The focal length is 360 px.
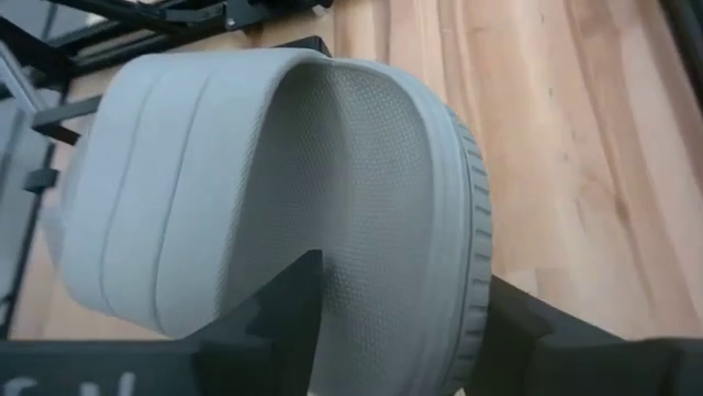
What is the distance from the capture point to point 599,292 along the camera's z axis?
0.832 feet

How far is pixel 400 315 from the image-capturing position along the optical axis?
86 millimetres

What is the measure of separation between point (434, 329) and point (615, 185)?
270 mm

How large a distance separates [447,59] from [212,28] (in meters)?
0.304

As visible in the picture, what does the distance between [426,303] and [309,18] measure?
418mm

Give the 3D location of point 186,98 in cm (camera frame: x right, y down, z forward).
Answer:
(-4.8, -3.0, 10.5)

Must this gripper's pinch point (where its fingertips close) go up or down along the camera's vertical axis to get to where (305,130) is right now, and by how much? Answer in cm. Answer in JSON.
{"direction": "up", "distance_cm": 4.1}

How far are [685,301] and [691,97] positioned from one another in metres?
0.155

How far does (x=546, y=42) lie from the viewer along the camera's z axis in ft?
1.046

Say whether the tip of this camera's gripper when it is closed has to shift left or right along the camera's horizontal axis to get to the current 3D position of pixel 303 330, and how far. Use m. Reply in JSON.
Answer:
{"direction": "left", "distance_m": 0.020}

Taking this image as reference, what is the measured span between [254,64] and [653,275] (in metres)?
0.295

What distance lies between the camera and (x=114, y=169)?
0.108 m

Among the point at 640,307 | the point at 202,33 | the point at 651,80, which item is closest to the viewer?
the point at 640,307

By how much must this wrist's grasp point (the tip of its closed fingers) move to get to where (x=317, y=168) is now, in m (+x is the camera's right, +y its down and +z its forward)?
(-0.020, -0.029, 0.006)

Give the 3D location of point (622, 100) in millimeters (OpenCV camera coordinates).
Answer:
(222, -81, 285)

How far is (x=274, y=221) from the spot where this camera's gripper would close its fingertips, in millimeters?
39

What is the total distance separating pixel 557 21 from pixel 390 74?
1.031ft

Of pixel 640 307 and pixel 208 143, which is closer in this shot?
pixel 208 143

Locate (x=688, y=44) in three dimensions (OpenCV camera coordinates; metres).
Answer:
(0.265, -0.121, 0.275)

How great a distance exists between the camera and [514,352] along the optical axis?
65 mm

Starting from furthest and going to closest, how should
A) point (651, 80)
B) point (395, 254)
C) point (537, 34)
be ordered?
point (537, 34), point (651, 80), point (395, 254)

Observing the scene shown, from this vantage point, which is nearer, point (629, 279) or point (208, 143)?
point (208, 143)

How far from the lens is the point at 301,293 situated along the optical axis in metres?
0.076

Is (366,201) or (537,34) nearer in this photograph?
(366,201)

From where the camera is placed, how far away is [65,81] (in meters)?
0.535

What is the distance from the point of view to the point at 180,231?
0.323 feet

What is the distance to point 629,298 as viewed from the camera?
0.247 m
